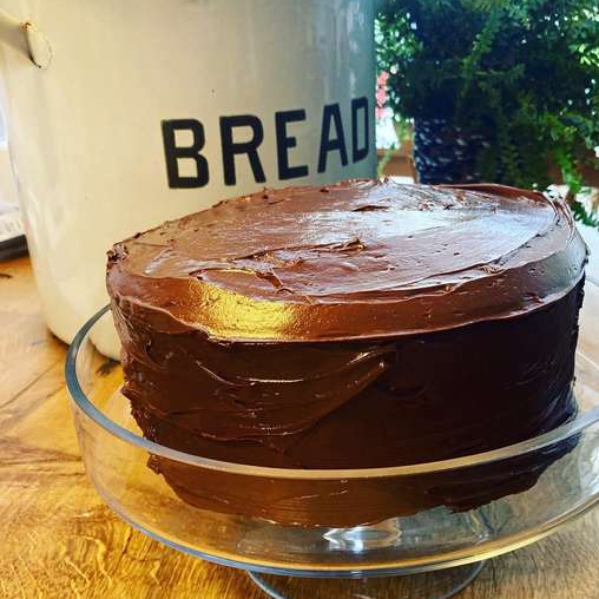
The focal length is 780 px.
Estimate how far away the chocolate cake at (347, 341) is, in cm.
37.7
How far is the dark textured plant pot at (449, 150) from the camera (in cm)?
87.5
